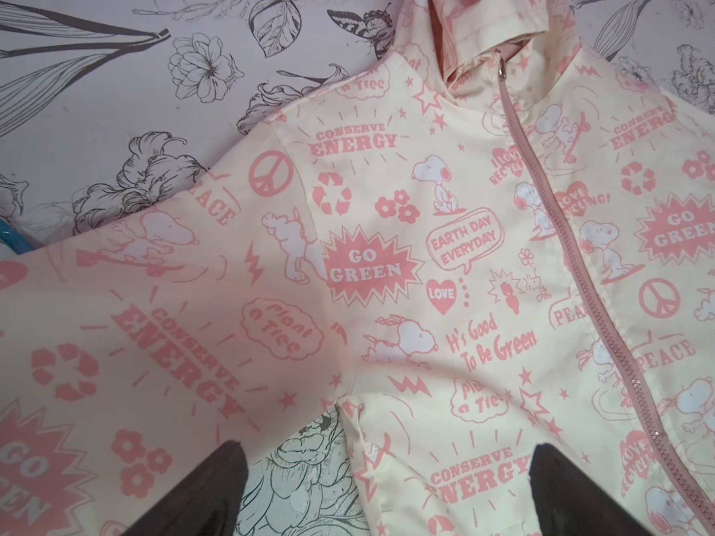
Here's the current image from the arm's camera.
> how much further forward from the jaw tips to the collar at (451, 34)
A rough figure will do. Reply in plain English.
Close to 0.27 m.
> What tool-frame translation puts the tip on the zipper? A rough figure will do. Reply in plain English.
Roughly 0.22 m right, 0.15 m down and 0.09 m forward.
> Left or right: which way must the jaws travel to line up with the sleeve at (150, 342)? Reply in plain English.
Hmm, left.
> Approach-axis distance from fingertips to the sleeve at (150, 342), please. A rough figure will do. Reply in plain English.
Approximately 0.06 m.
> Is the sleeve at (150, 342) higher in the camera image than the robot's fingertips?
Yes.
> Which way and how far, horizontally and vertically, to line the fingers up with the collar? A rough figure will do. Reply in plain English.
I'd say 0.05 m right and 0.14 m up.
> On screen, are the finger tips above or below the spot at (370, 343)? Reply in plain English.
In the frame, the finger tips are below the spot at (370, 343).
